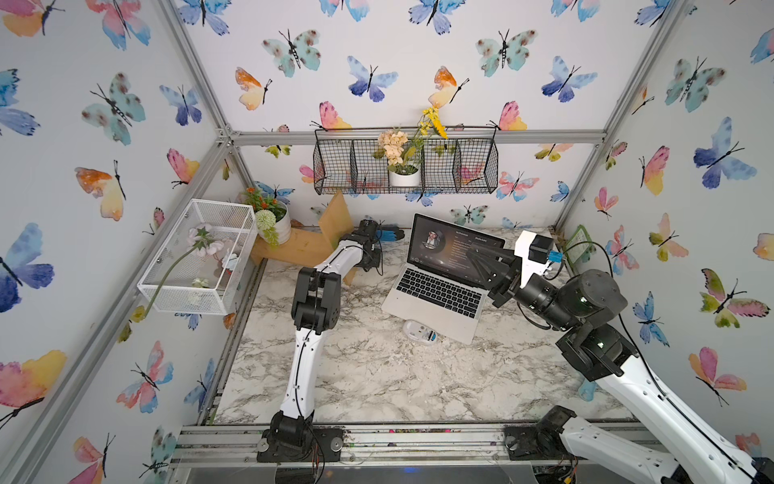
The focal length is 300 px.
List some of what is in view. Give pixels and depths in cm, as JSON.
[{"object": "white wireless mouse", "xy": [415, 330], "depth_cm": 92.2}, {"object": "white pot peach flowers", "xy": [404, 156], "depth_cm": 87.9}, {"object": "white pot green plant", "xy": [273, 220], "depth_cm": 95.6}]
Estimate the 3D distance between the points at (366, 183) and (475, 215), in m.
0.44
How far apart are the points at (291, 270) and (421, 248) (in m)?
0.47
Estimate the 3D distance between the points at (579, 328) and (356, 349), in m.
0.62
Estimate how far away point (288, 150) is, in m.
1.02
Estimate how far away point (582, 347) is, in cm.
46.0
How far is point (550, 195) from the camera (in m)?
1.15
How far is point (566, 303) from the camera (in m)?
0.46
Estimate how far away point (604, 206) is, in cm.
100.2
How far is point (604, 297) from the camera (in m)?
0.42
